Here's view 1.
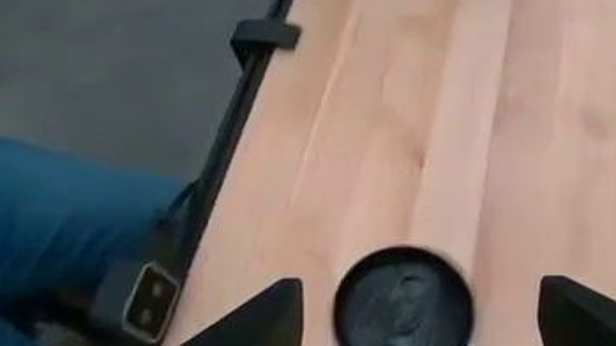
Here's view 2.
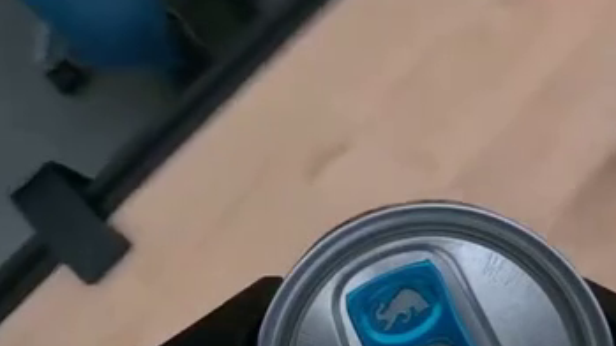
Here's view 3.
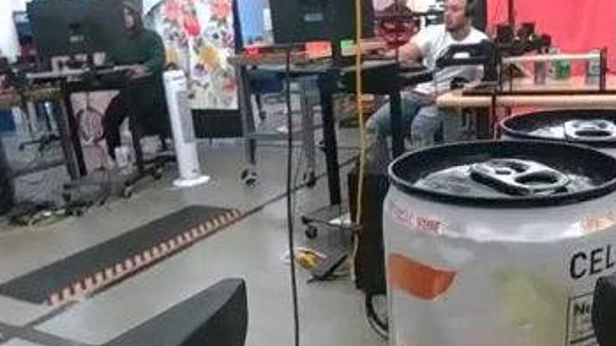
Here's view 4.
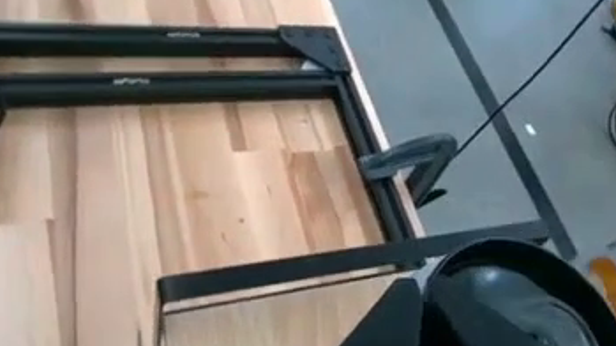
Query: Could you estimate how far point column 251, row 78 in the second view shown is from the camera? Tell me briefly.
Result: 28.4 centimetres from the camera.
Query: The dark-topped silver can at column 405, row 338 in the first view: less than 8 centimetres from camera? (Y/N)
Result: N
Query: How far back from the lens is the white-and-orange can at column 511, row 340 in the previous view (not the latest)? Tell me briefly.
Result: It's about 11.1 centimetres away.
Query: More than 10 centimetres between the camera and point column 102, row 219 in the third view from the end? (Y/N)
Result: Y
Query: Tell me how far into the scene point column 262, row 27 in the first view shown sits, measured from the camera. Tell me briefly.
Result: About 52.3 centimetres from the camera.
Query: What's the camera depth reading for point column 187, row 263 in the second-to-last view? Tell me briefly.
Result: About 306.4 centimetres.
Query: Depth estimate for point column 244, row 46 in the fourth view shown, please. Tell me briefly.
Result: Roughly 55.0 centimetres from the viewpoint.
